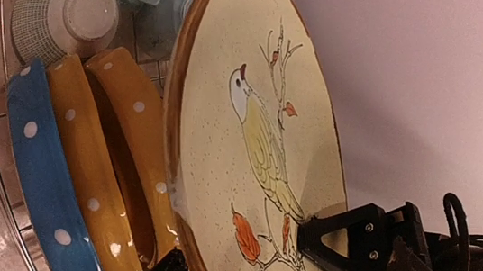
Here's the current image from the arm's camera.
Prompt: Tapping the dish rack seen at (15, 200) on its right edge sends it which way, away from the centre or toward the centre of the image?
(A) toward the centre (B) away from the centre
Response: B

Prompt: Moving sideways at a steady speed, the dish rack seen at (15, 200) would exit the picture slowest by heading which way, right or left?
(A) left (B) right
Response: B

